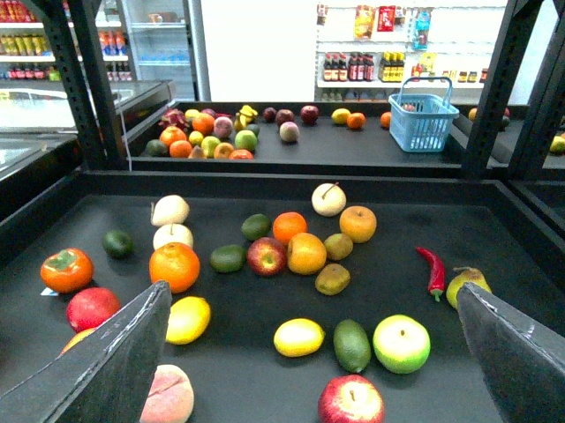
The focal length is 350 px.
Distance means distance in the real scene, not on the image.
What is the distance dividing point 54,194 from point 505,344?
1.031 m

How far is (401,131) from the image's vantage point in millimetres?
1398

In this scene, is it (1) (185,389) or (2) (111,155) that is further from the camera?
(2) (111,155)

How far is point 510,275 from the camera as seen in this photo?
719 millimetres

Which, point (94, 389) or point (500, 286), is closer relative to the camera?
point (94, 389)

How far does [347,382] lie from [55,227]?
806 millimetres

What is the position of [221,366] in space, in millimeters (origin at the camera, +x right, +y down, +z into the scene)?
(-96, 235, 546)

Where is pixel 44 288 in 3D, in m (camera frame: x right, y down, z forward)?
(-0.472, 0.144, 0.690)

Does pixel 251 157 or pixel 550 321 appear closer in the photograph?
pixel 550 321

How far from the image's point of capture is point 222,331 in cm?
60.1

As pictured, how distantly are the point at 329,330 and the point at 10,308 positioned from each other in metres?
0.588

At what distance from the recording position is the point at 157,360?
9.2cm

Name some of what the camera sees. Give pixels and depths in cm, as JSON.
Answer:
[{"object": "lemon", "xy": [298, 337], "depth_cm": 53.8}, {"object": "red apple", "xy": [350, 399], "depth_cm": 42.7}, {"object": "yellow-orange fruit", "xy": [188, 319], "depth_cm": 56.1}, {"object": "dark avocado", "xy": [352, 345], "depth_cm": 52.4}, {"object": "red chili", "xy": [435, 272], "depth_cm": 69.1}, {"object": "cream apple", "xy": [328, 199], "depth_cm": 89.9}]

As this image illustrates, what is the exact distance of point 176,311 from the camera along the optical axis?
0.568m

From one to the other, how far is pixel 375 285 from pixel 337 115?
1.193m

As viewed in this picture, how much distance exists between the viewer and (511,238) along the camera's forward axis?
830 millimetres

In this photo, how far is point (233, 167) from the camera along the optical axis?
108.3cm

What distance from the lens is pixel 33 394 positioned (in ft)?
0.199
